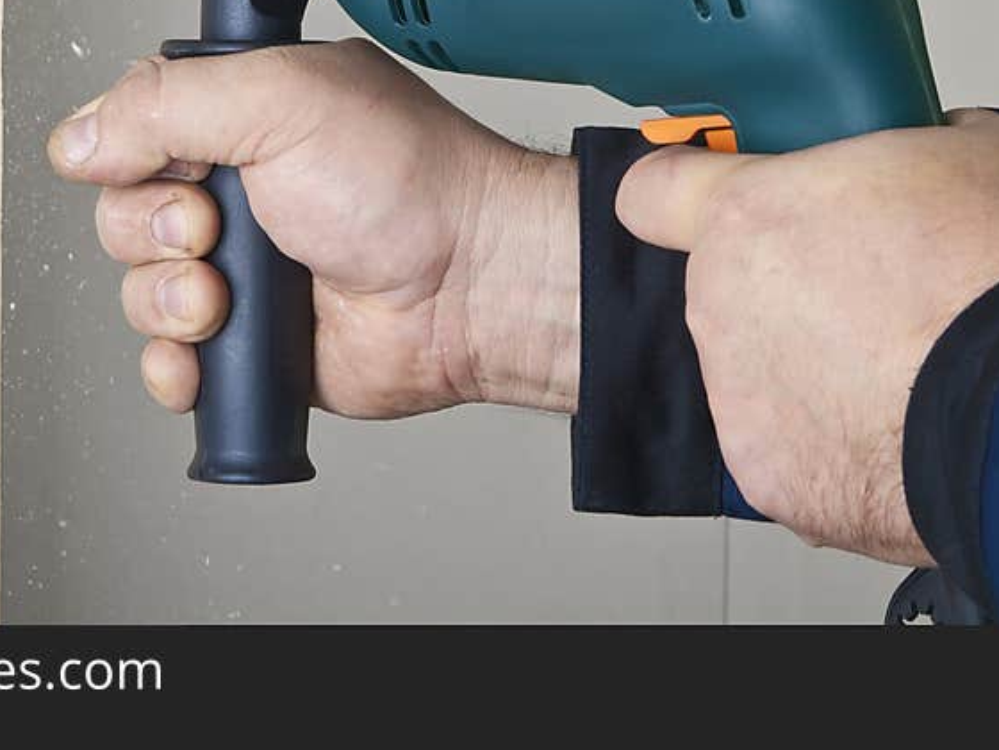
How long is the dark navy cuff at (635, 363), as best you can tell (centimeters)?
13.9cm

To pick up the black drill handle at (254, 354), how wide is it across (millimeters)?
38mm

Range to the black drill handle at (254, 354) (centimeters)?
94.5cm

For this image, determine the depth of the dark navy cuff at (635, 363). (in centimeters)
97.4cm

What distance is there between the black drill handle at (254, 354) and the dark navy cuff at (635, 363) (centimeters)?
13.8cm

